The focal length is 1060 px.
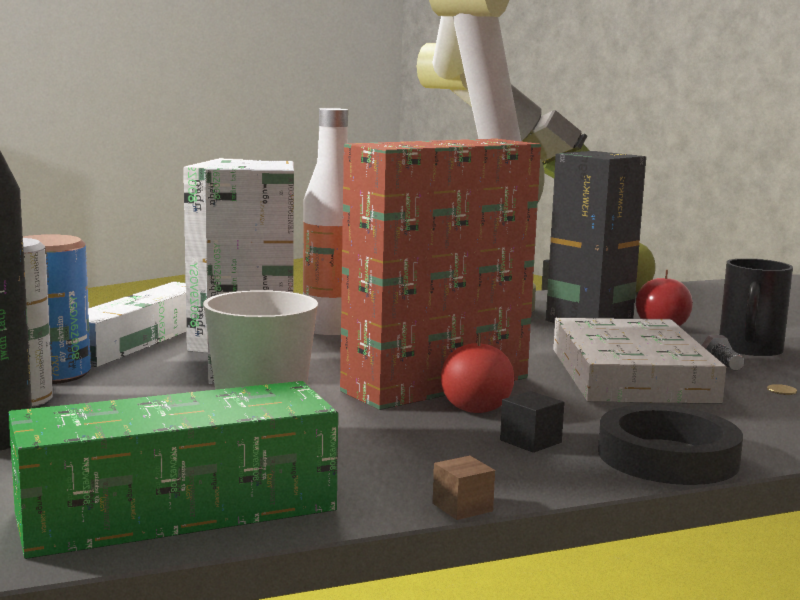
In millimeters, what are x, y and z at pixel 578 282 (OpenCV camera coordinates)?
(194, -19, 1150)

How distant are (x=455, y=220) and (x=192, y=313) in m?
0.29

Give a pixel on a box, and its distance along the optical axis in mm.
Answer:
[170,465], 630 mm

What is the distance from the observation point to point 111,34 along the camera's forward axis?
3.98m

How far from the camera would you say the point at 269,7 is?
444.2cm

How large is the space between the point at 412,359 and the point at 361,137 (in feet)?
13.53

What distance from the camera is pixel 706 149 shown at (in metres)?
3.92

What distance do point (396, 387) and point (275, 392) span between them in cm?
19.9

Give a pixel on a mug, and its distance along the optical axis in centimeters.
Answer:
(756,305), 102.9 centimeters

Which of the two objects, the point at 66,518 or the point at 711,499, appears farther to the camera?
the point at 711,499

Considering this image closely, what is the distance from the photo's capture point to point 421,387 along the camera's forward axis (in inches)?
35.42

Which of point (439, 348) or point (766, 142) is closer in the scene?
point (439, 348)

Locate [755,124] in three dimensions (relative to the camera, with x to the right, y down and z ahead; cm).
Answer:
(126.4, -62.4, 376.2)

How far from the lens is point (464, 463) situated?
0.69 meters

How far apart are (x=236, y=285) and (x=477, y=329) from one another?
0.21m

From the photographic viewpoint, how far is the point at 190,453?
2.079 feet

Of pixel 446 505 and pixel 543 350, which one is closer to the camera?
pixel 446 505

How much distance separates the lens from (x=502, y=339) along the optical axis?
94.6 centimetres

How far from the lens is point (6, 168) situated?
0.75m
